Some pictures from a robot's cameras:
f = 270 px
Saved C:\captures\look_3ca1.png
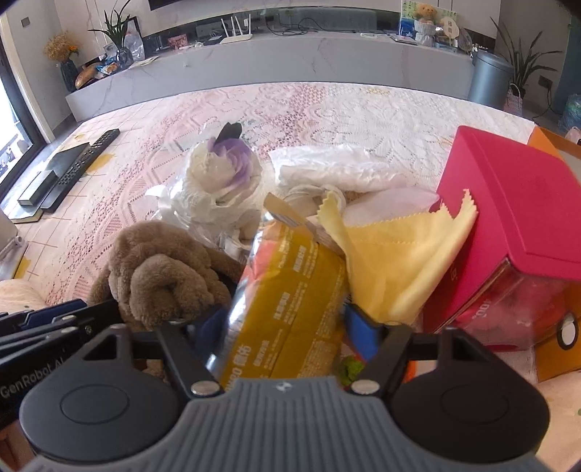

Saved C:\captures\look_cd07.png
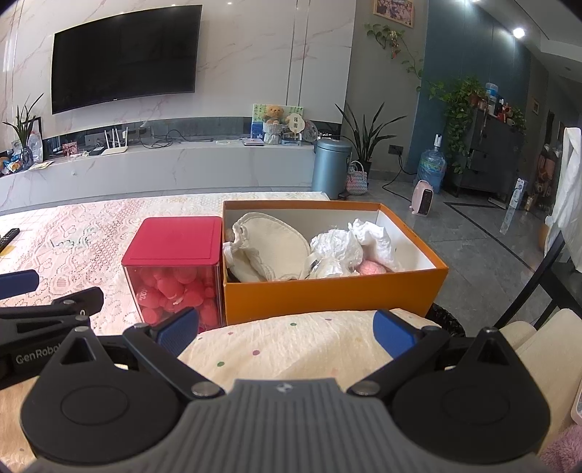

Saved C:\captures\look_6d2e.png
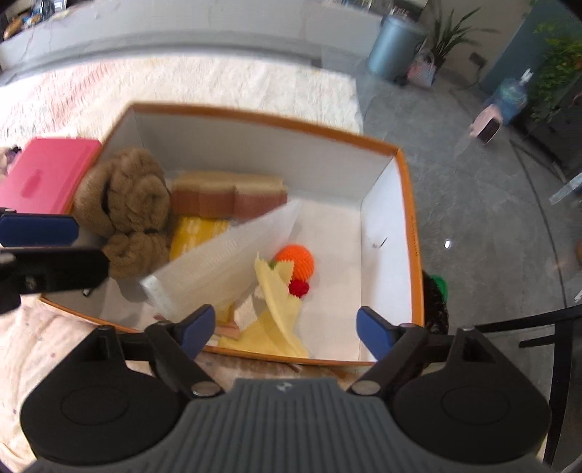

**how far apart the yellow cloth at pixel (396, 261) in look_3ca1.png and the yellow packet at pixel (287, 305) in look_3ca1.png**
77 millimetres

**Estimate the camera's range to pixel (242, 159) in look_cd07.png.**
1812 millimetres

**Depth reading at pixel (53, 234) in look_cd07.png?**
489 millimetres

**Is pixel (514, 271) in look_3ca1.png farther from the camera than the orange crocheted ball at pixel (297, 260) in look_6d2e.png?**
nope

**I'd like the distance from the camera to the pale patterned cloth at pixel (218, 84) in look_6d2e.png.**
414 millimetres

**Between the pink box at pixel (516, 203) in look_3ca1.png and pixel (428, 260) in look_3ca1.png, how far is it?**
64 millimetres

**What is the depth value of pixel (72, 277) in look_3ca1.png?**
240 millimetres

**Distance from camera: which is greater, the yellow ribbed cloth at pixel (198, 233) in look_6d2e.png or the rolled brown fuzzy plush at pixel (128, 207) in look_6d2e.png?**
the yellow ribbed cloth

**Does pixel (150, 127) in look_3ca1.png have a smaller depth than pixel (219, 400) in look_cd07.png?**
nope

